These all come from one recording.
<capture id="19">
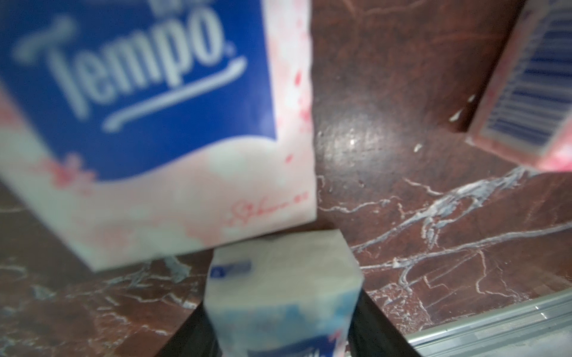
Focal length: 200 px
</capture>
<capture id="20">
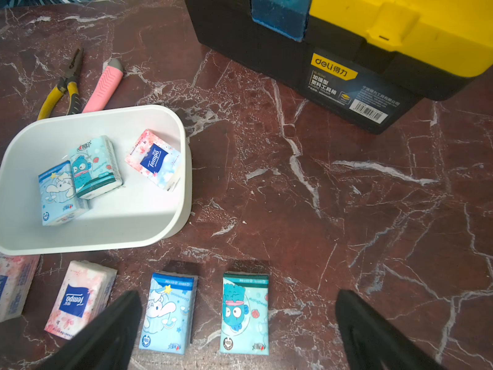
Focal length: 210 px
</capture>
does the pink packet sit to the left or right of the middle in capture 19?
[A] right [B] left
A

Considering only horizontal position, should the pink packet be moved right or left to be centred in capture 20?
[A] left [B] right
B

